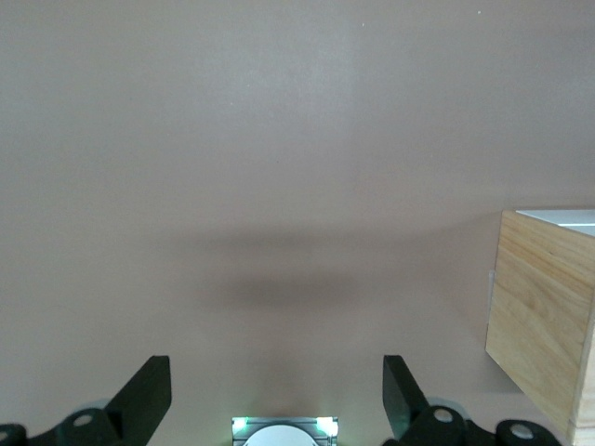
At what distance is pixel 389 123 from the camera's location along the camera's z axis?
0.539 meters

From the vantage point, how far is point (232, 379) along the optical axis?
0.638 metres

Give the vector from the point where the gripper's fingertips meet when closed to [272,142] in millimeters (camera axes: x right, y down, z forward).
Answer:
(-31, -189, 378)

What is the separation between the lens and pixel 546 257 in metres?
0.487

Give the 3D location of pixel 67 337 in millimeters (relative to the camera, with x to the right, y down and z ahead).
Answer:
(-400, 190, 613)

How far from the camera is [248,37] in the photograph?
50.7 centimetres

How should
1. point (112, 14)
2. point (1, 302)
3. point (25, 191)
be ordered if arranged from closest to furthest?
1. point (112, 14)
2. point (25, 191)
3. point (1, 302)

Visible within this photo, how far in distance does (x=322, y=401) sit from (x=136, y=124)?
563mm

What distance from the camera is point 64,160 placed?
1.786ft

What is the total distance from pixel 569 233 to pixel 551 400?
224 mm

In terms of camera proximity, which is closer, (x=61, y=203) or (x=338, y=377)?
(x=61, y=203)

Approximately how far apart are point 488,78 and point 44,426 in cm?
94.9

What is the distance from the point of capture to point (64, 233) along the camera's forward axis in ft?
1.873

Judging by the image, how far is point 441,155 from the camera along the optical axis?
554mm

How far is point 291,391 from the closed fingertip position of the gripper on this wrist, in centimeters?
53.8

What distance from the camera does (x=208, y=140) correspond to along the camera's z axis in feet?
1.772

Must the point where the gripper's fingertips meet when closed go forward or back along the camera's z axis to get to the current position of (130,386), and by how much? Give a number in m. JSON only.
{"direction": "back", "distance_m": 0.040}

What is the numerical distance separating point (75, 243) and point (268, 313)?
331 millimetres

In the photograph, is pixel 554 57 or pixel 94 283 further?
pixel 94 283

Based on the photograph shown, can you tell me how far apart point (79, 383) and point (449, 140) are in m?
0.748

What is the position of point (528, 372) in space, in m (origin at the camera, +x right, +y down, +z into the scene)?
(0.334, 0.213, 0.524)

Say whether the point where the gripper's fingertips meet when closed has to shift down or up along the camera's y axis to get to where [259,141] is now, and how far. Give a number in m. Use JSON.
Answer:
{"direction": "up", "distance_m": 0.191}

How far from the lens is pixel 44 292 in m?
0.593

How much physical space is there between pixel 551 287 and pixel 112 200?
64.7 cm

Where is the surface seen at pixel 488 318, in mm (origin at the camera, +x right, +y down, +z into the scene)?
(328, 159, 624)

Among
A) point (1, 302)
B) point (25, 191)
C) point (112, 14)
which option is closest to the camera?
point (112, 14)
